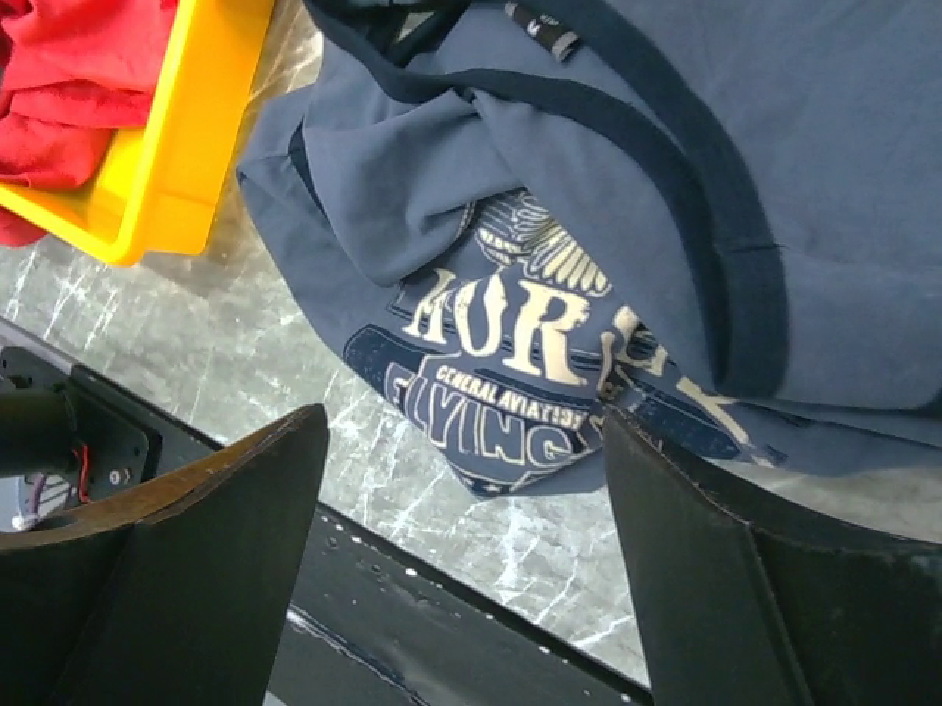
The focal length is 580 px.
If the robot picked up the red garment @ [83, 59], it would carry it to the dark strap @ [701, 177] by moving it to the right in the frame.
The way the red garment @ [83, 59] must go, vertically in the frame, to land at the dark strap @ [701, 177] is down.
Along the camera's depth axis, the red garment @ [83, 59] relative to the dark strap @ [701, 177] is farther.
